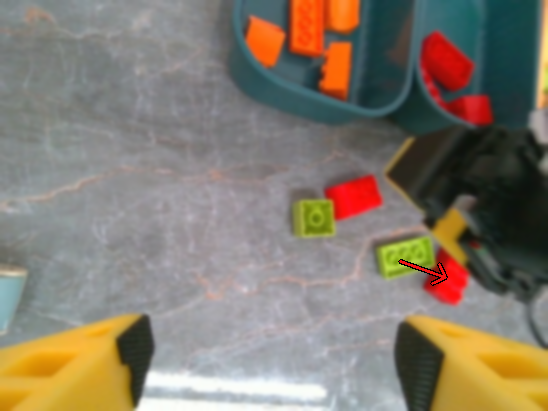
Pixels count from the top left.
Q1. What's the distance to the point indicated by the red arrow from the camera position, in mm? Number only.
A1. 347

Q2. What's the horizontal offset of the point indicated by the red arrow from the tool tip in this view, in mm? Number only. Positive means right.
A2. +178

